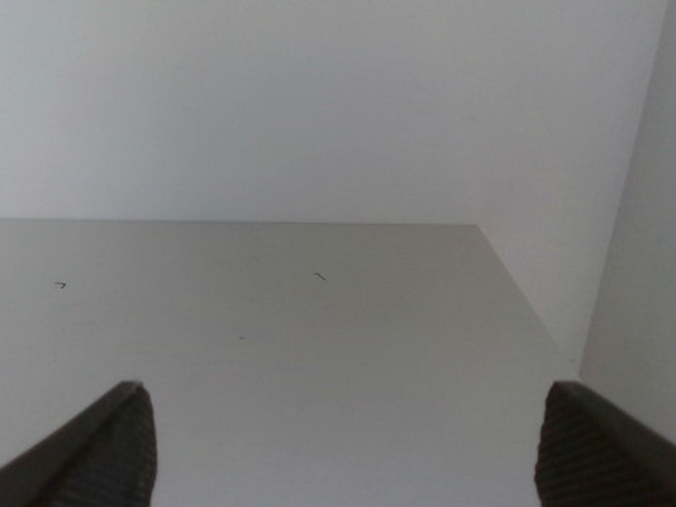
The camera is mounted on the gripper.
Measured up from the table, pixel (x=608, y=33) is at 0.197 m.
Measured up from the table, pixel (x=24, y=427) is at 0.000 m.
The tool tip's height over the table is 0.186 m.
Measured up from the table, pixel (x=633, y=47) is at 0.185 m.
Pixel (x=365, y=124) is 0.104 m above the table.
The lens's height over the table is 0.266 m.
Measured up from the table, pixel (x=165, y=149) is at 0.073 m.
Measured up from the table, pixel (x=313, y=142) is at 0.085 m.
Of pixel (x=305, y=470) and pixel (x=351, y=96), pixel (x=305, y=470) is lower.
